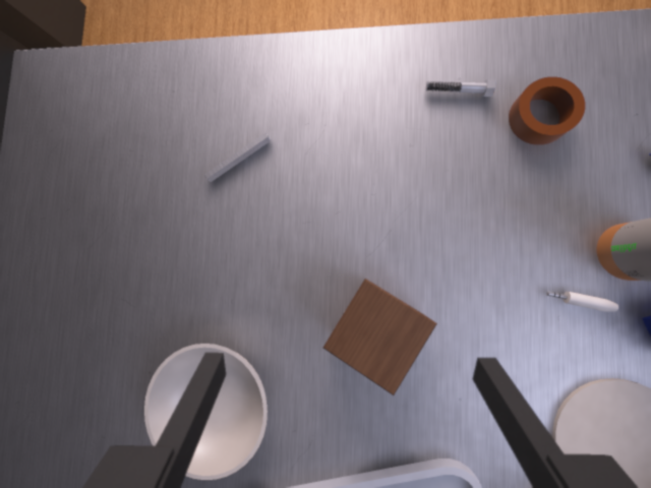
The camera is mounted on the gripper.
1. Along the gripper's pointing direction, how far is the fingertip plane from the roll of tape at (553, 95)? A rough figure will do.
Around 18 cm forward.
2. the bolt at (464, 86) less than 62 cm from the end effector fingertips
(yes/no)
yes
3. How far does the plug at (586, 301) sit to either side of the jaws? A rough figure will do.
Best guess: 19 cm to the right.
